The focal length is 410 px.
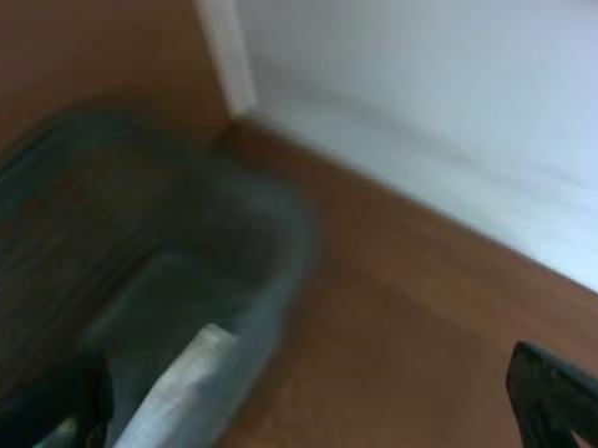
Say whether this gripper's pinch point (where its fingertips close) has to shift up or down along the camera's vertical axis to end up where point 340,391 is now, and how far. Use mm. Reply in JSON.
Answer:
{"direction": "down", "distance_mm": 187}

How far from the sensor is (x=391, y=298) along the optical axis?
23.37 inches

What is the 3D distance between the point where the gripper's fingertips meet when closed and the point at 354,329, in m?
0.498

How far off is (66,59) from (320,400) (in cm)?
52.3

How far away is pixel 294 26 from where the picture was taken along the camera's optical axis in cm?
54.7

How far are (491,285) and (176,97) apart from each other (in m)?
0.567

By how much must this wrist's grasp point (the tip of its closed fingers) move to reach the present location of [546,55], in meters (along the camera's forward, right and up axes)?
(0.291, 0.241, 0.200)

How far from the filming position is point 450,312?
57.7 centimetres

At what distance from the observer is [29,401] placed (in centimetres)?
7.6

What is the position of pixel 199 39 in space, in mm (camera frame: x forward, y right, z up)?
(644, -156, 293)

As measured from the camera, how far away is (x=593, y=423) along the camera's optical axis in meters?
0.061

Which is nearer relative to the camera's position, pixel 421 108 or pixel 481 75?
pixel 481 75

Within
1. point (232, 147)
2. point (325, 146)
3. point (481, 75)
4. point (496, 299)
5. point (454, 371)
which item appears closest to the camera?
point (481, 75)

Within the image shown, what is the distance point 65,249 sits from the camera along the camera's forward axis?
51.6cm

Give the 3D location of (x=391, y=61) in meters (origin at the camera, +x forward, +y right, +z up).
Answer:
(0.496, 0.115, 0.201)

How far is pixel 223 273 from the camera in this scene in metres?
0.606

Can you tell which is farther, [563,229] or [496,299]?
[496,299]

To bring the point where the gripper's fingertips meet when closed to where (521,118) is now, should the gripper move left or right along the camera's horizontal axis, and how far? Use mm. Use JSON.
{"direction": "right", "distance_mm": 251}

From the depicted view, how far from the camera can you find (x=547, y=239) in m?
0.556

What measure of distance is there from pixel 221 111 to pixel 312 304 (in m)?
0.394

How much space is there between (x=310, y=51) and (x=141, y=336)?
0.461m

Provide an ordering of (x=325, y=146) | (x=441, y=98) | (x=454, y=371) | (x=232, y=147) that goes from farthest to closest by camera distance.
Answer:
(x=232, y=147), (x=325, y=146), (x=454, y=371), (x=441, y=98)

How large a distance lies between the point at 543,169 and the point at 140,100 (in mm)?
551

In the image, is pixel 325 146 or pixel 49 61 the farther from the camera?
pixel 325 146

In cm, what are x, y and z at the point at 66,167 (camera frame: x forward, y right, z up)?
(48.5, -27.4, 6.7)

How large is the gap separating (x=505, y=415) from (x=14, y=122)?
68.5 cm

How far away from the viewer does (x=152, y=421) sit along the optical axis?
45.9 centimetres
